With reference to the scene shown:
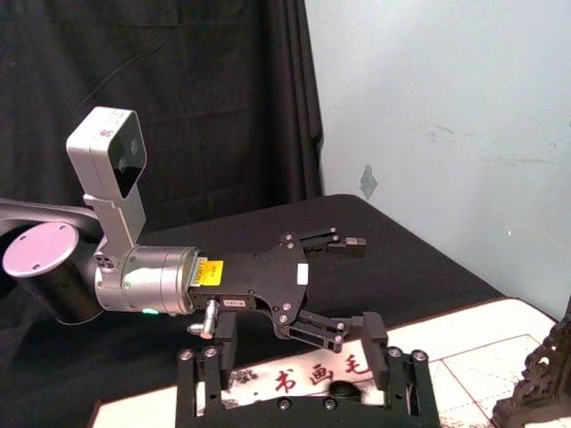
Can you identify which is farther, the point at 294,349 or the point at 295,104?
the point at 295,104

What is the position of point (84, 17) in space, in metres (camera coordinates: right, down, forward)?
(-0.396, -0.392, 0.692)

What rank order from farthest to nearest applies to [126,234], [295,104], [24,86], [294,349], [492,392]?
[295,104] → [24,86] → [294,349] → [492,392] → [126,234]

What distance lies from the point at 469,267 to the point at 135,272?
1.409 feet

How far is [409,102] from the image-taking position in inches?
21.18

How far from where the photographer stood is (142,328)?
0.442m

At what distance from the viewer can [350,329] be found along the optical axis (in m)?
0.252

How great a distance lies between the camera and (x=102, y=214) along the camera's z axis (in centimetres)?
22.4

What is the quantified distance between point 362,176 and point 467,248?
0.298m

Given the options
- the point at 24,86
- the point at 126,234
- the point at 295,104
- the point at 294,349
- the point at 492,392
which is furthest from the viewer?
the point at 295,104

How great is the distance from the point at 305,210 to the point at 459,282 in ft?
1.140

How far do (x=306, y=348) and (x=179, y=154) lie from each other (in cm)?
61.6

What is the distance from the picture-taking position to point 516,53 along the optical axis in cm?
35.7

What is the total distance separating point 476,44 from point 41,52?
76.2 cm

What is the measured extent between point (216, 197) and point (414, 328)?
645 millimetres

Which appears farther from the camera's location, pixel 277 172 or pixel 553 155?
pixel 277 172

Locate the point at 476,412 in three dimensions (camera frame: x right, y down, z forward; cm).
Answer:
(16.3, 16.7, 29.3)

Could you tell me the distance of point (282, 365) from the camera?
14.35 inches

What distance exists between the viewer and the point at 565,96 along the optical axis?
1.056 ft

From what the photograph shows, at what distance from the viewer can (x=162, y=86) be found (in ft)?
2.587

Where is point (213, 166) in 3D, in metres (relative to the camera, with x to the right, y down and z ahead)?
(-0.176, -0.122, 0.892)

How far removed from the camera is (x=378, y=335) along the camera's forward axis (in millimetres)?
146

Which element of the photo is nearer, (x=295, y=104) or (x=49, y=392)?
(x=49, y=392)
